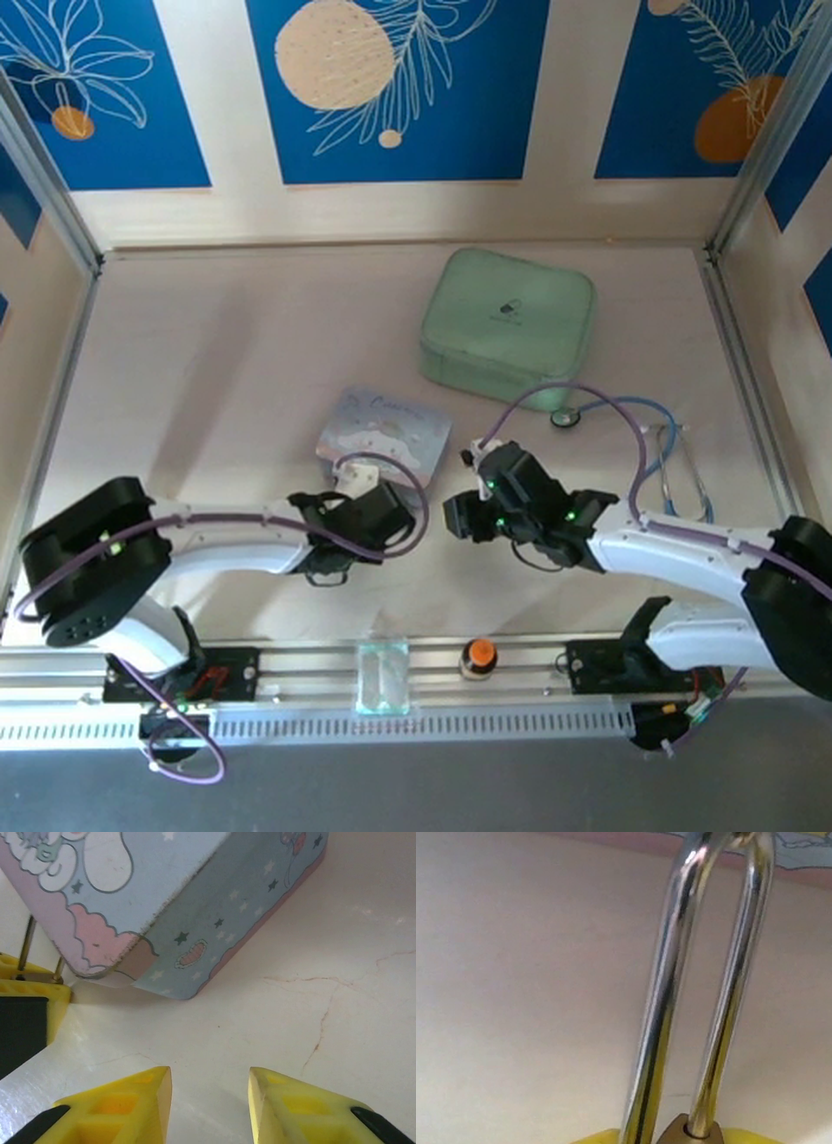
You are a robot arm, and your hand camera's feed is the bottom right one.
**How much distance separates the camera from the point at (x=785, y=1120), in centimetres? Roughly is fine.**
9 cm

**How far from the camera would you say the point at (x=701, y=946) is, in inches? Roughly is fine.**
4 in

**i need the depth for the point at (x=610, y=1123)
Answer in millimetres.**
97 mm

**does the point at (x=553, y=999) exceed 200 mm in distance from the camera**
no

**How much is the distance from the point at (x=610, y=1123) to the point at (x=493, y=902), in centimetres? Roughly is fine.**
5 cm

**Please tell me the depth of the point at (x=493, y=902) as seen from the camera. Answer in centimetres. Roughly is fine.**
10 cm

